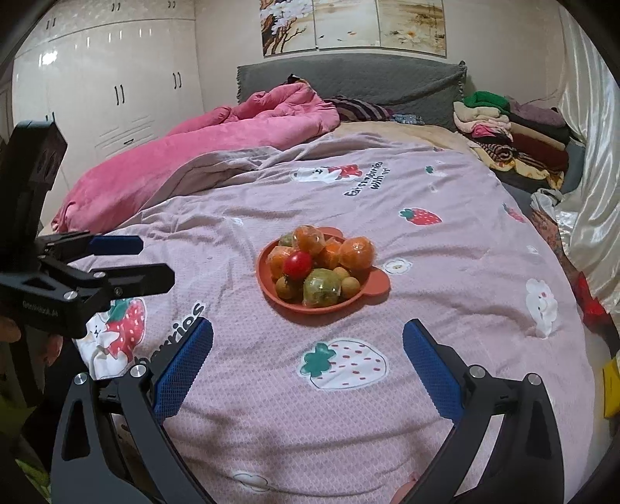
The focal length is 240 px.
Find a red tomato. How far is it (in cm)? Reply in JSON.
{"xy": [297, 264], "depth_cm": 25.2}
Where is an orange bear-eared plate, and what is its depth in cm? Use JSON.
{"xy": [372, 289], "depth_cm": 24.0}
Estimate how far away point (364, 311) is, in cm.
23.4
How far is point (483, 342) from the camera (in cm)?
19.0
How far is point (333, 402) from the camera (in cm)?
16.8
